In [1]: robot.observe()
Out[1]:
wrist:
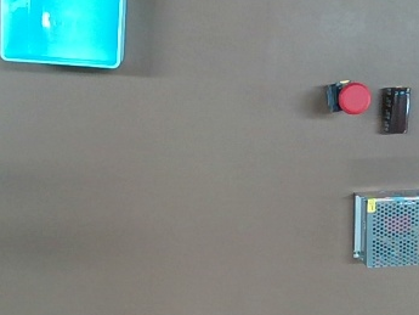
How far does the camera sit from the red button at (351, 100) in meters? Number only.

0.571

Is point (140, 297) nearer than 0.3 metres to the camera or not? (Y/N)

N.

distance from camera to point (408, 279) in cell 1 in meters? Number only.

0.691

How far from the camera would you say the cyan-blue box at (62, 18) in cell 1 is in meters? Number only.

0.615

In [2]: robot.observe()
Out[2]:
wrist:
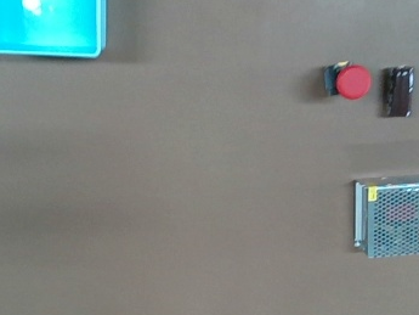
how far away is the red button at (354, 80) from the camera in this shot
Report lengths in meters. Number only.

0.531

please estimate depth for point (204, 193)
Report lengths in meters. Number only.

0.632

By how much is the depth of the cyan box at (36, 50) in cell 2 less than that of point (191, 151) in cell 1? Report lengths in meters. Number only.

0.103

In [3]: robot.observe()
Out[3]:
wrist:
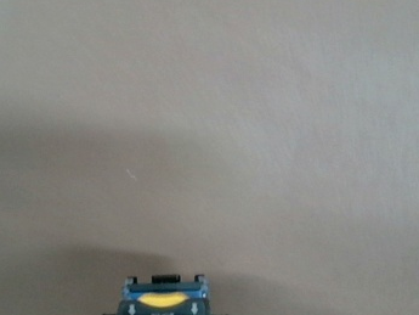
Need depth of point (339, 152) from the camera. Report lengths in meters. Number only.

0.205

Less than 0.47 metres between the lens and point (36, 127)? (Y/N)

Y.

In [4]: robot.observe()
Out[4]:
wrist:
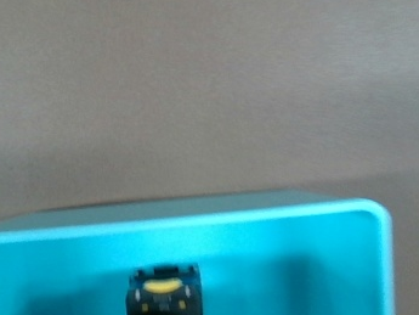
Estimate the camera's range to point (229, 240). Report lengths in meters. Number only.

0.208

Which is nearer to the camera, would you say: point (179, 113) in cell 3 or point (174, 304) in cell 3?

point (174, 304) in cell 3

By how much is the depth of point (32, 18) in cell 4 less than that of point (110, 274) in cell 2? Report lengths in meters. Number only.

0.457

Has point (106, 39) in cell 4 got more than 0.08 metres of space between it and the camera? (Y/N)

Y.

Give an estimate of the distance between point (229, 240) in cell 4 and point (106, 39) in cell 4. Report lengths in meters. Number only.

0.102

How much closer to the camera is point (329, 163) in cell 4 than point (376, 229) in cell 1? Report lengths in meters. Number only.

0.429

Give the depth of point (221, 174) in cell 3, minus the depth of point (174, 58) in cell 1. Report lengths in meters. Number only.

-0.426

